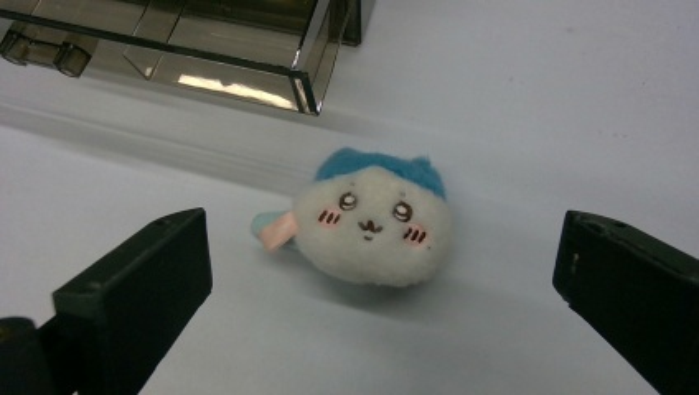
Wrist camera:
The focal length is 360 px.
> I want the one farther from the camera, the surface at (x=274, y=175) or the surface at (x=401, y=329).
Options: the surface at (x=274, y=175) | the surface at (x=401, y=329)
the surface at (x=274, y=175)
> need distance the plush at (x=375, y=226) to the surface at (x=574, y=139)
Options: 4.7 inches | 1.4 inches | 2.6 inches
4.7 inches
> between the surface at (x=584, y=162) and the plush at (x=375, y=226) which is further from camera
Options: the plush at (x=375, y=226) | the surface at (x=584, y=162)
the surface at (x=584, y=162)
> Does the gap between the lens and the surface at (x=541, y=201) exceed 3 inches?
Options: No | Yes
Yes
